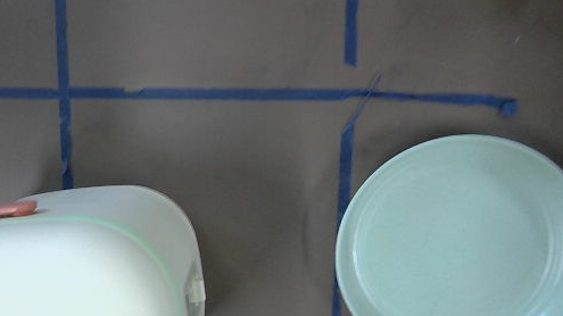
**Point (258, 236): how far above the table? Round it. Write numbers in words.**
Zero inches.

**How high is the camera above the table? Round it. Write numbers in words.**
Seventeen inches.

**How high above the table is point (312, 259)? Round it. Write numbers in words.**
Zero inches.

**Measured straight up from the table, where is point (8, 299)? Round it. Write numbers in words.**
Seven inches.

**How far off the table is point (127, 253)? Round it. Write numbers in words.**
Six inches.

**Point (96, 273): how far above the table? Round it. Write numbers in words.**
Seven inches.

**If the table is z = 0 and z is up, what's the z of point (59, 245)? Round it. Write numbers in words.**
Seven inches.

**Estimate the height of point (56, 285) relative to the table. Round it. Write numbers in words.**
Seven inches.

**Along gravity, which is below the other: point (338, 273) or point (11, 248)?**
Point (338, 273).

